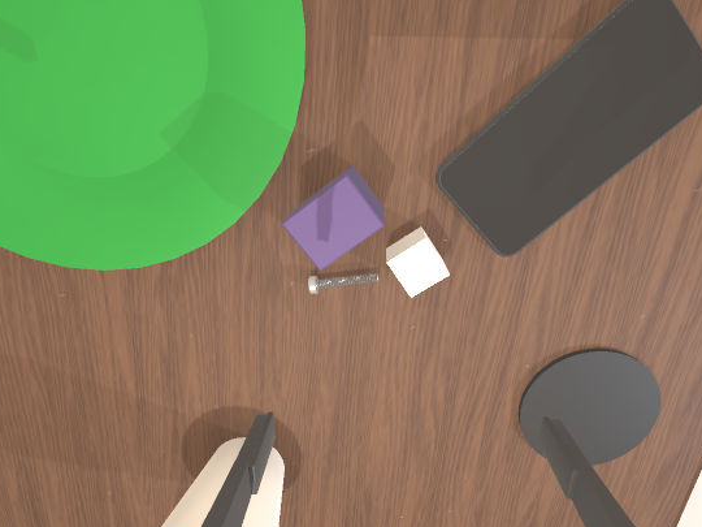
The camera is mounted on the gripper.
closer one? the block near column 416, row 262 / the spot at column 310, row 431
the block near column 416, row 262
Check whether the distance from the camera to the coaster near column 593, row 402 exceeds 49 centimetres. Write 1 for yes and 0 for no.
0
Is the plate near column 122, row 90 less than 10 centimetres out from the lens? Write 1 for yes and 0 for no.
0
